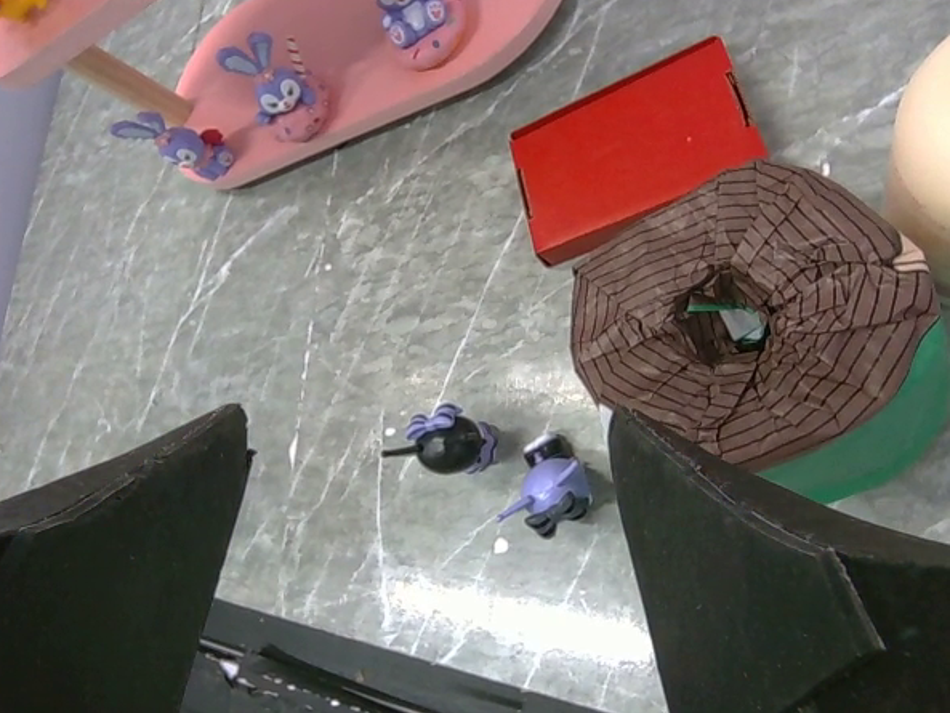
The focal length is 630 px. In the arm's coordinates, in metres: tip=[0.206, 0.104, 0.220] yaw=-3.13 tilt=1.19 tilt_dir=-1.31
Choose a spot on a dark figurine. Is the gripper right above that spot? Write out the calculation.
Dark figurine: pixel (556, 487)
Spot straight below the gripper: (663, 466)
Error right in the picture ≈ -0.044 m
Error up in the picture ≈ -0.010 m
Picture right, in the arm's axes = (cos(yaw), sin(yaw)) = (cos(-3.13), sin(-3.13)) = (-1.000, -0.012)
Picture up, in the arm's axes = (-sin(yaw), cos(yaw)) = (0.012, -1.000)
Move = error right × picture right + error up × picture up = -0.044 × (-1.000, -0.012) + (-0.010) × (0.012, -1.000) = (0.044, 0.011) m
Goal = tip + move = (0.206, 0.104) + (0.044, 0.011) = (0.250, 0.115) m
Distance to move = √(0.044² + 0.011²) = 0.045 m
Lined up (within 0.02 m)? 0.045 ≥ 0.02, so no
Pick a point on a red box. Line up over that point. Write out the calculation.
Red box: pixel (603, 162)
Spot straight below the gripper: (663, 466)
Error right in the picture ≈ -0.013 m
Error up in the picture ≈ 0.167 m
Picture right, in the arm's axes = (cos(yaw), sin(yaw)) = (cos(-3.13), sin(-3.13)) = (-1.000, -0.012)
Picture up, in the arm's axes = (-sin(yaw), cos(yaw)) = (0.012, -1.000)
Move = error right × picture right + error up × picture up = -0.013 × (-1.000, -0.012) + 0.167 × (0.012, -1.000) = (0.015, -0.167) m
Goal = tip + move = (0.206, 0.104) + (0.015, -0.167) = (0.221, -0.063) m
Distance to move = √(0.015² + (-0.167)²) = 0.168 m
Already lined up (within 0.02 m)? 0.168 ≥ 0.02, so no
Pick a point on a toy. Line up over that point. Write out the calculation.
Toy: pixel (449, 443)
Spot straight below the gripper: (663, 466)
Error right in the picture ≈ -0.097 m
Error up in the picture ≈ 0.013 m
Picture right, in the arm's axes = (cos(yaw), sin(yaw)) = (cos(-3.13), sin(-3.13)) = (-1.000, -0.012)
Picture up, in the arm's axes = (-sin(yaw), cos(yaw)) = (0.012, -1.000)
Move = error right × picture right + error up × picture up = -0.097 × (-1.000, -0.012) + 0.013 × (0.012, -1.000) = (0.097, -0.012) m
Goal = tip + move = (0.206, 0.104) + (0.097, -0.012) = (0.303, 0.092) m
Distance to move = √(0.097² + (-0.012)²) = 0.098 m
Already lined up (within 0.02 m)? 0.098 ≥ 0.02, so no
